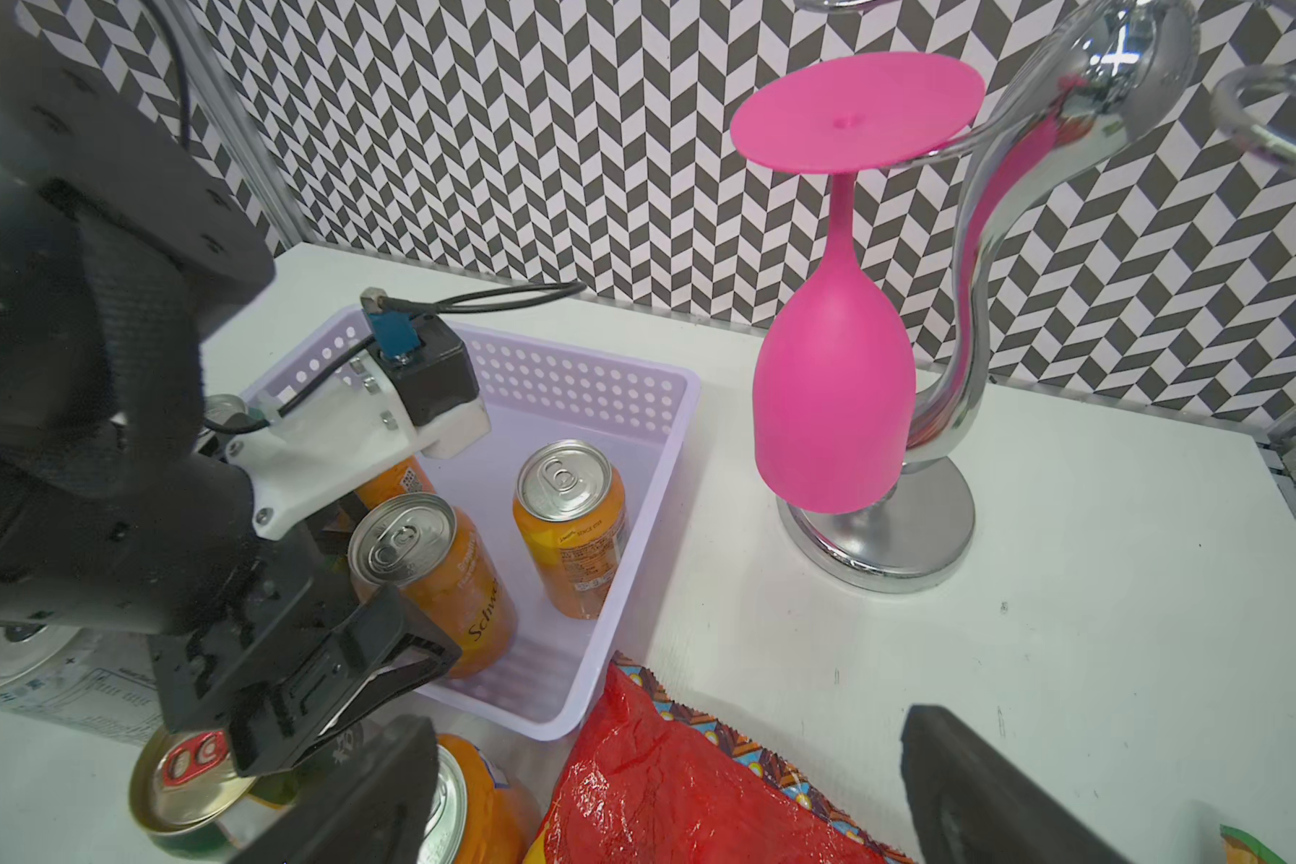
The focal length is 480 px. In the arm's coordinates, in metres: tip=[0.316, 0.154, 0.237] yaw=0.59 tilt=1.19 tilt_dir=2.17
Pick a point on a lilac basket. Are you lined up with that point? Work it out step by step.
Lilac basket: at (556, 392)
Where the gripper would land if lowered vertically: (649, 837)
Error right in the image ≈ -0.075 m
Error up in the image ≈ 0.284 m
Image right, in the arm's axes = (cos(yaw), sin(yaw)) = (cos(0.59), sin(0.59)) = (0.831, 0.556)
Image up, in the arm's axes = (-sin(yaw), cos(yaw)) = (-0.556, 0.831)
Move = error right * image right + error up * image up = -0.075 * (0.831, 0.556) + 0.284 * (-0.556, 0.831) = (-0.220, 0.194) m
Goal = tip + move = (0.316, 0.154) + (-0.220, 0.194) = (0.096, 0.348) m
Length of the move = sqrt((-0.220)^2 + 0.194^2) = 0.293 m
Lined up (within 0.02 m)? 0.293 >= 0.02, so no
